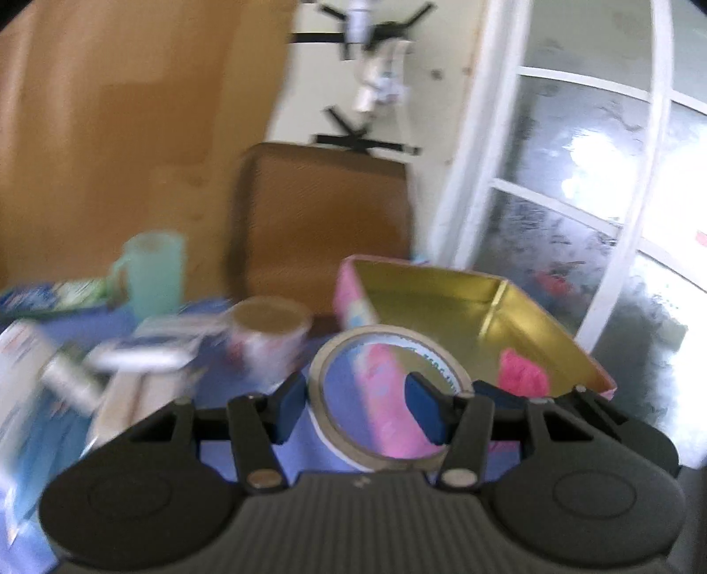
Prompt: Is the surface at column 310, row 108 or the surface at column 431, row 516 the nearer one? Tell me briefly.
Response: That would be the surface at column 431, row 516.

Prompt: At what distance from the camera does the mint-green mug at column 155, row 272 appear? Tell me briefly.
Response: 33.8 cm from the camera.

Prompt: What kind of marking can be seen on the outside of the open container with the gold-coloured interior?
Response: A blotchy pink and white pattern.

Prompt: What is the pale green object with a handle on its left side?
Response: It is a mug.

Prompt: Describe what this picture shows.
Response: A black gripper holds a round, ring-shaped object above a cluttered table with a blue covering, where a mug, an open box and other items sit near a large white-framed window or door.

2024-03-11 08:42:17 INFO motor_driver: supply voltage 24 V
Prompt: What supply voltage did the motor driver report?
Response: The motor driver reported a supply voltage of 24 V.

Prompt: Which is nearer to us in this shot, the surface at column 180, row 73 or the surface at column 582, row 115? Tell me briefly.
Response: It's the surface at column 180, row 73.

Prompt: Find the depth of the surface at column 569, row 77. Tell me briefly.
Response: The depth is 42.9 cm.

